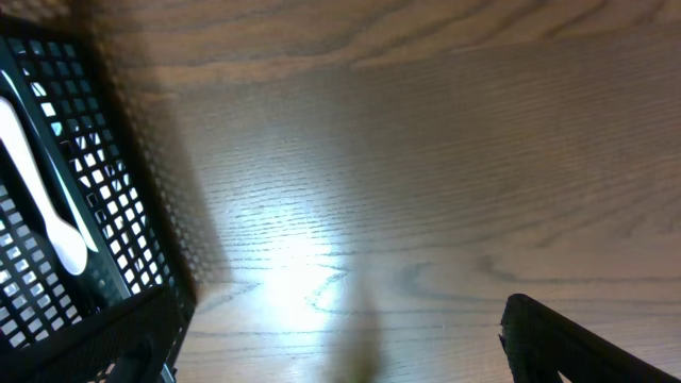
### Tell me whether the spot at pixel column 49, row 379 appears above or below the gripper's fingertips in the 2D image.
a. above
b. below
b. below

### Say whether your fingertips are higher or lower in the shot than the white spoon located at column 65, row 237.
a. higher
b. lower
b. lower

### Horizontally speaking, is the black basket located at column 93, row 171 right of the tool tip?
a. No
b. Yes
a. No

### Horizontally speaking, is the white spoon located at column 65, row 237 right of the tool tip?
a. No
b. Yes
a. No

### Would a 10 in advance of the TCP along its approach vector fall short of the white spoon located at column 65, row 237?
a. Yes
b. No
b. No

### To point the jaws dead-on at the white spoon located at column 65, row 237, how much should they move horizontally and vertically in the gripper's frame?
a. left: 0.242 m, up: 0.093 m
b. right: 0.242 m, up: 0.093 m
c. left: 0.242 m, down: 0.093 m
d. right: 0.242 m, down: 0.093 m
c. left: 0.242 m, down: 0.093 m

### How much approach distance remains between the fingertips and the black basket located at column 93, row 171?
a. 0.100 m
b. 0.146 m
b. 0.146 m

